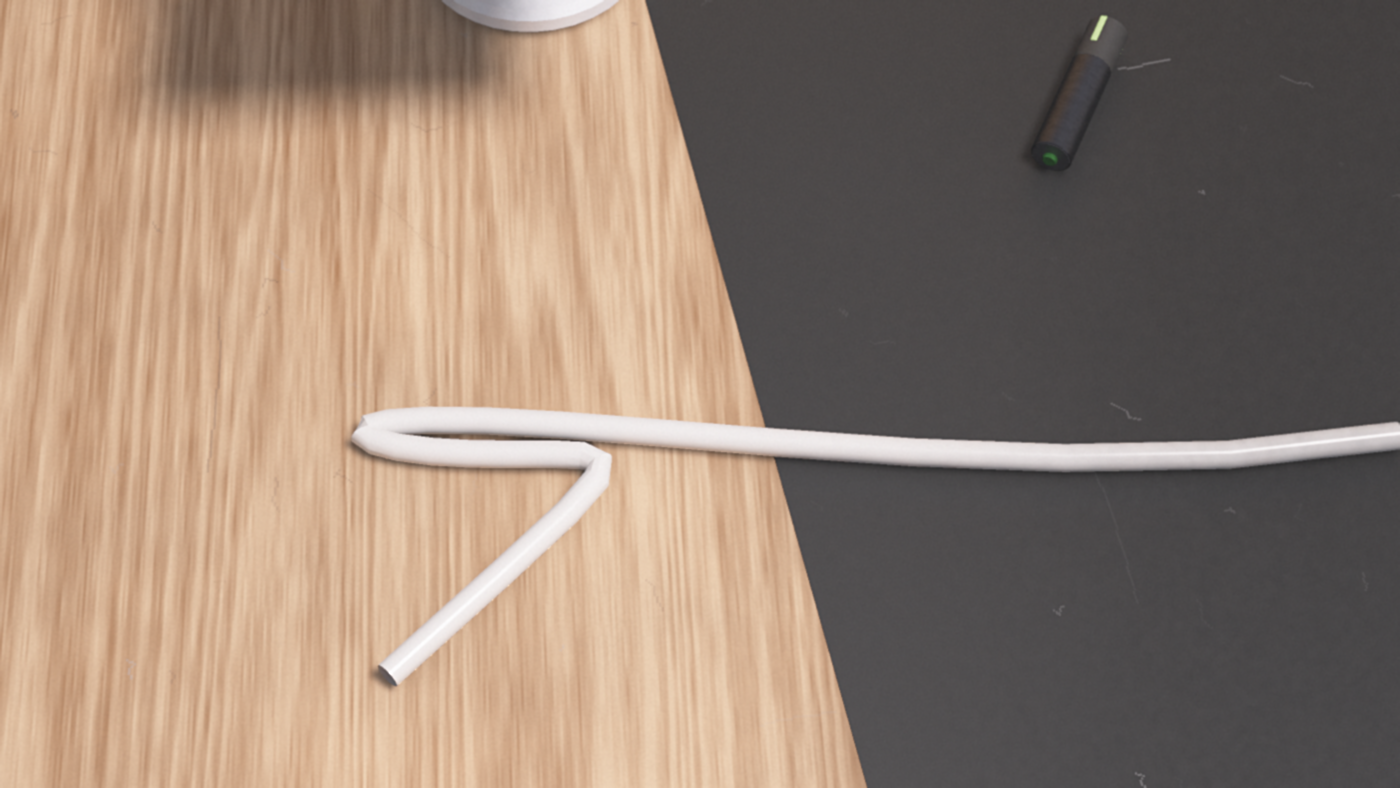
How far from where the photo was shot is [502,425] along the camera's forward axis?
2.004 feet

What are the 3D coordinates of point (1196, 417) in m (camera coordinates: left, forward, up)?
(-0.114, 0.616, -0.005)

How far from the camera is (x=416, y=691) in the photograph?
0.581 m

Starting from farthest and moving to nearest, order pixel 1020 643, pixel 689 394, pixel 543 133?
pixel 543 133 → pixel 689 394 → pixel 1020 643

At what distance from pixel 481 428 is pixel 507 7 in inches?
4.88

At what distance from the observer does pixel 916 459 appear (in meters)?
0.605

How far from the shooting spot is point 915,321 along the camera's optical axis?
631 mm

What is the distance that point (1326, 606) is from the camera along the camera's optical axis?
58.8 centimetres

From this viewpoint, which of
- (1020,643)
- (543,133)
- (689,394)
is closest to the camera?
(1020,643)

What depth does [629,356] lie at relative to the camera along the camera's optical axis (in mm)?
628

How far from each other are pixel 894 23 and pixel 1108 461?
0.142 metres

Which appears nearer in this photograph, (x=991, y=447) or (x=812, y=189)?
(x=991, y=447)

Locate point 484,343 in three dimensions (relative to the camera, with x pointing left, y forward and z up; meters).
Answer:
(0.051, 0.630, 0.012)

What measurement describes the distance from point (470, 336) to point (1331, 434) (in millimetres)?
200

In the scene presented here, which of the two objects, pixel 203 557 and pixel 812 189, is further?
pixel 812 189

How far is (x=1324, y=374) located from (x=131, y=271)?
0.932 ft

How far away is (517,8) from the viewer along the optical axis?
0.676m

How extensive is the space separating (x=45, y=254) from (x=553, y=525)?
5.89 inches

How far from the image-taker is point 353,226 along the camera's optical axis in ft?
2.132

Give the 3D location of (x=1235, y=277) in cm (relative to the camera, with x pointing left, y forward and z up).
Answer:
(-12.8, 63.7, 2.8)

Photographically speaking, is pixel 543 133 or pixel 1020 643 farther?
pixel 543 133

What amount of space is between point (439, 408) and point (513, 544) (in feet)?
0.132

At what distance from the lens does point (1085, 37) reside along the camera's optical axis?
66.7cm
